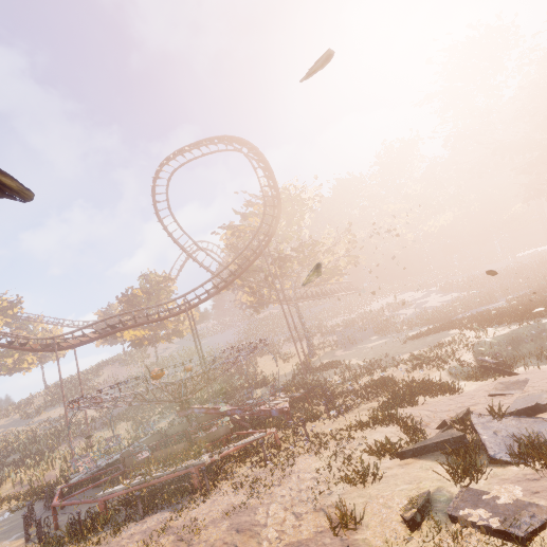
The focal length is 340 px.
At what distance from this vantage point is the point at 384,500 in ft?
24.5

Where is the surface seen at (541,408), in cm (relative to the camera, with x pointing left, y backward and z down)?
(-692, -918, 350)

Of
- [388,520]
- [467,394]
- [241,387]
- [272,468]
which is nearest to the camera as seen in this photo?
[388,520]

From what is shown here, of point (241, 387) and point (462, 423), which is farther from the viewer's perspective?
point (241, 387)

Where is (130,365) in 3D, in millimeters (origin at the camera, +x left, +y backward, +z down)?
(28045, -65873, 17960)

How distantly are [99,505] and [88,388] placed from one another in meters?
54.9

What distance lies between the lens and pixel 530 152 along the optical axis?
50756 mm

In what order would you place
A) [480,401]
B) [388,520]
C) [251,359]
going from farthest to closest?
[251,359] > [480,401] > [388,520]

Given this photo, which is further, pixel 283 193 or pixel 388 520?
pixel 283 193

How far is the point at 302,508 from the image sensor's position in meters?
8.07

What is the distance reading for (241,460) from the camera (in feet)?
40.8

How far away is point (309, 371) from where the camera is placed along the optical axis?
26366 mm

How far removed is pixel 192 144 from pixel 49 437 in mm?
34697

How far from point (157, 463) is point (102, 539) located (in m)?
3.21

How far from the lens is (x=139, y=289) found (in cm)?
4517

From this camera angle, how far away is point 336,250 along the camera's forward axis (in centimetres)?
3907

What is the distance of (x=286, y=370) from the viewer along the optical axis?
36.2 meters

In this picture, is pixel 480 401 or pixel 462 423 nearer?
pixel 462 423

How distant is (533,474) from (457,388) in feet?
23.6

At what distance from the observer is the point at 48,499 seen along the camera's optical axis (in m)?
15.5

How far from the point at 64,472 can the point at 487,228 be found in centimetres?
6631

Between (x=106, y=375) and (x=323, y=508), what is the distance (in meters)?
66.1

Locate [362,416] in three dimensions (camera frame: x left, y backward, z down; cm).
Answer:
(-335, -1321, 541)
